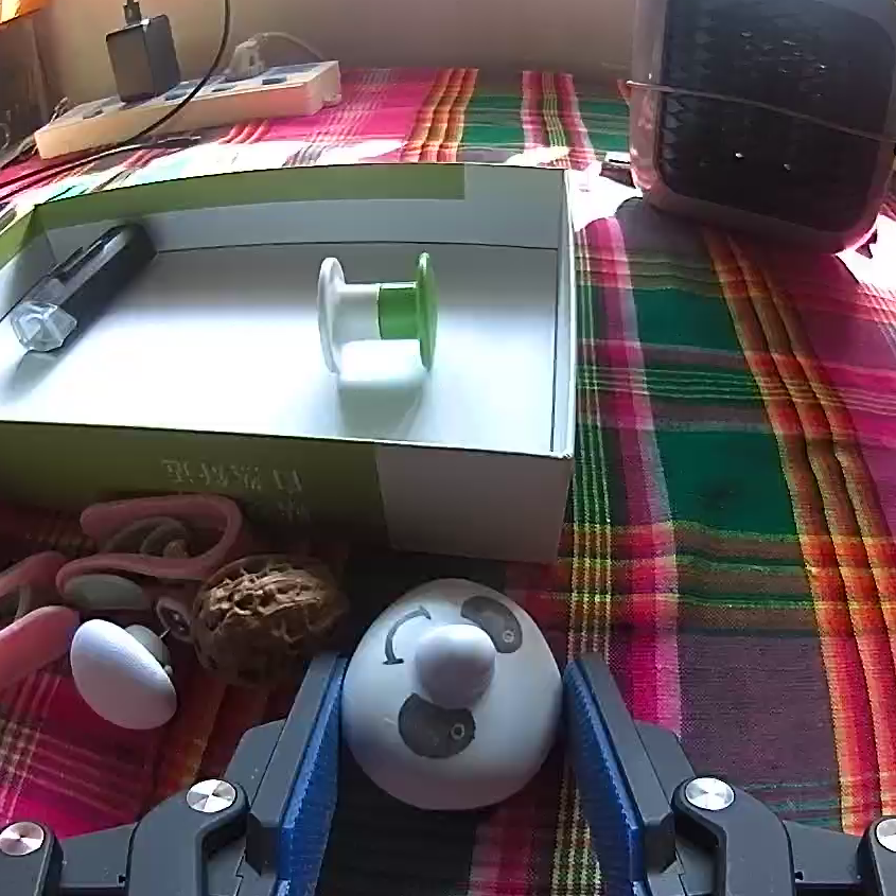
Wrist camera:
- Hey, how wide's the white panda-faced dome toy in inches? Format: JSON
- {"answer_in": 1.5}
- How far from the camera would you say the plaid cloth is in inches? Format: JSON
- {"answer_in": 5.8}
